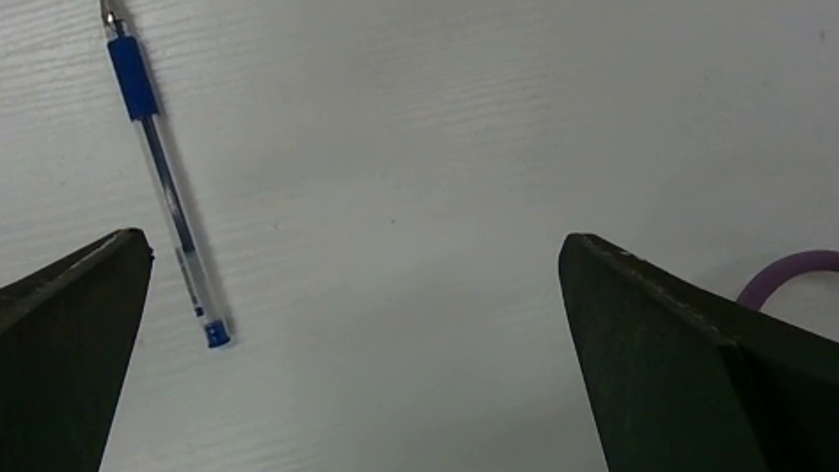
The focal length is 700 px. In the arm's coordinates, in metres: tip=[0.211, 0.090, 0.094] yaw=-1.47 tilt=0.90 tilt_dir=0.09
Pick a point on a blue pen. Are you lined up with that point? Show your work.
Blue pen: at (137, 91)
Where the gripper would land if it went straight down: (351, 224)
Offset right in the picture ≈ -0.074 m
Offset up in the picture ≈ 0.047 m
Picture right, in the arm's axes = (cos(yaw), sin(yaw)) = (cos(-1.47), sin(-1.47)) = (0.101, -0.995)
Picture up, in the arm's axes = (-sin(yaw), cos(yaw)) = (0.995, 0.101)
Move = offset right · picture right + offset up · picture up = -0.074 · (0.101, -0.995) + 0.047 · (0.995, 0.101) = (0.039, 0.078) m
New position = tip + move = (0.211, 0.090) + (0.039, 0.078) = (0.250, 0.168) m
Length of the move = √(0.039² + 0.078²) = 0.087 m
Lined up (within 0.02 m)? 0.087 ≥ 0.02, so no
